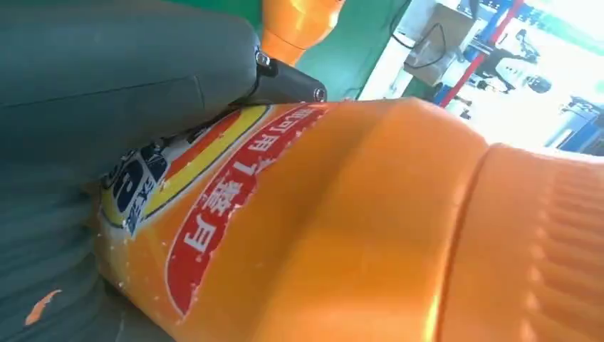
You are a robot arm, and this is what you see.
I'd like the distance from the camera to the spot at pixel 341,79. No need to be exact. 68 centimetres
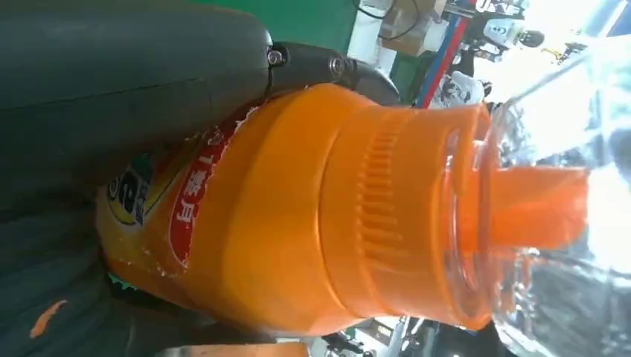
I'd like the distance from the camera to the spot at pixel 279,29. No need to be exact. 50 centimetres
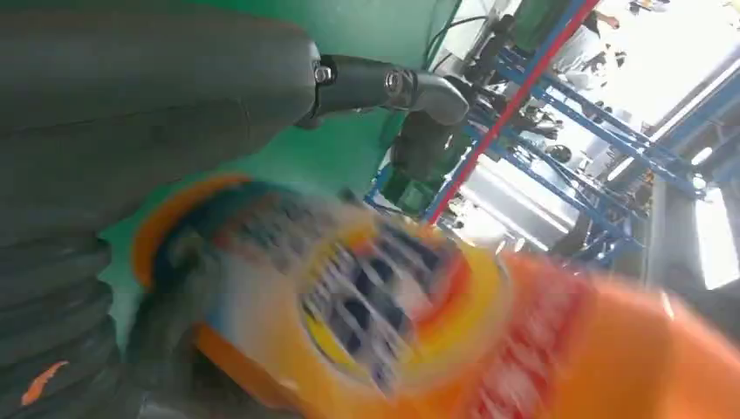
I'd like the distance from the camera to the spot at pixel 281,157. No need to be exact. 55 centimetres
